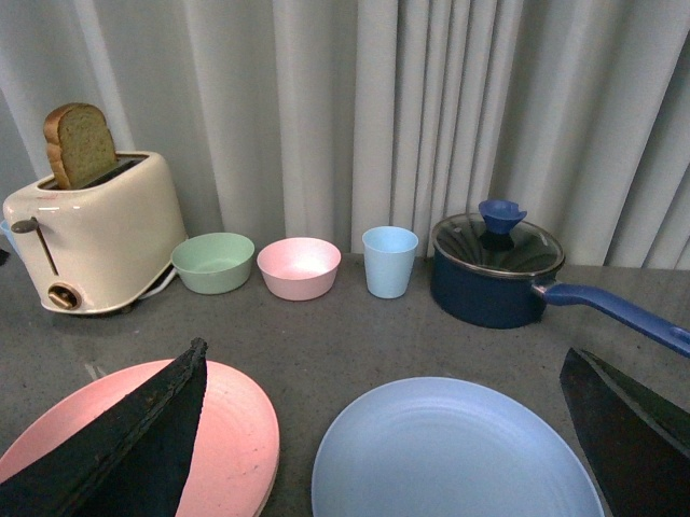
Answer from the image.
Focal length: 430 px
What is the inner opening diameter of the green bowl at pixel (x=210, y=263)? 106 mm.
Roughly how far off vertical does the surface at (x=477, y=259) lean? 88°.
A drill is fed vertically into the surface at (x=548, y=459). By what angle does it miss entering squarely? 33°.
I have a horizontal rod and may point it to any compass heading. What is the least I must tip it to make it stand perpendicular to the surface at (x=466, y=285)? 4°.
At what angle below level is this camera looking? 30°.
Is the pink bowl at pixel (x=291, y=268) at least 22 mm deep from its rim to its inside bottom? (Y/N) Y.
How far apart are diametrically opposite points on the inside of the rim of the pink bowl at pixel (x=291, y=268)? 104 mm.
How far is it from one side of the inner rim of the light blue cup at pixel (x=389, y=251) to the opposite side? 73 mm.
